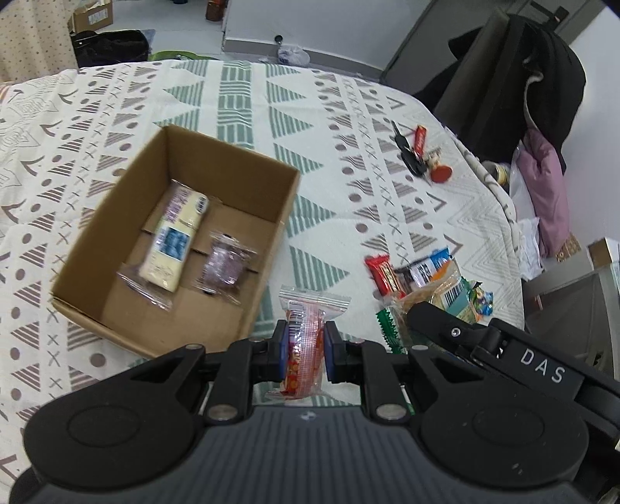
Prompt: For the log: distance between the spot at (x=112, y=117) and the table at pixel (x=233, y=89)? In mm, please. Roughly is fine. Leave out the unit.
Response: 211

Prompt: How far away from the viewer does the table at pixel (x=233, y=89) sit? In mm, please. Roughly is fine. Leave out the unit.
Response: 426

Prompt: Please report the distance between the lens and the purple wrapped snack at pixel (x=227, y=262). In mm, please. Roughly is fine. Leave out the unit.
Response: 279

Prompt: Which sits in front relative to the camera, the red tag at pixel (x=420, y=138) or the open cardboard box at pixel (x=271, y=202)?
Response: open cardboard box

